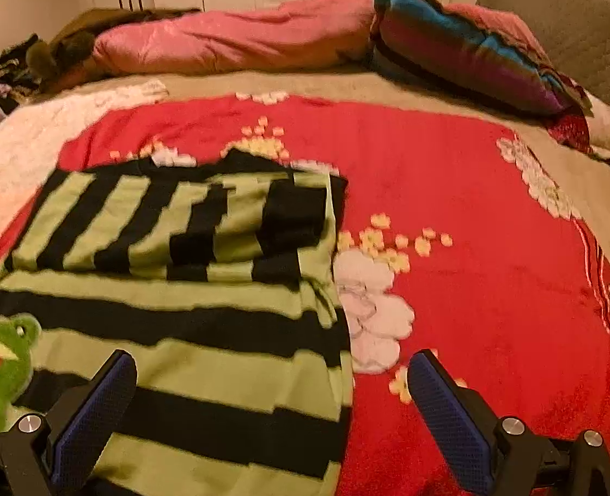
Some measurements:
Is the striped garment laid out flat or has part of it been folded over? Part of the striped garment has been folded over on itself.
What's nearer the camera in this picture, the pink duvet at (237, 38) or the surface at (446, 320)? the surface at (446, 320)
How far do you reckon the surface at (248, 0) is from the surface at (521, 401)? about 2824 mm
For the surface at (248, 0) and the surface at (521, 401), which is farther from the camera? the surface at (248, 0)
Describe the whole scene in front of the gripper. A green and black striped garment lies partly folded on a red blanket decorated with pale and yellow flowers. Behind it are a bunched pink cover and a multicoloured striped item that looks like a pillow. Part of a green plush-looking object shows at the left edge, and the two gripper fingers are at the bottom.
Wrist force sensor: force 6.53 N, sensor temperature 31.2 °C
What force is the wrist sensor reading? The wrist sensor is reading a force of 6.53 N.
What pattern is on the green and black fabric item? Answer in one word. Stripes
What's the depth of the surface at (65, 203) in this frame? about 339 mm
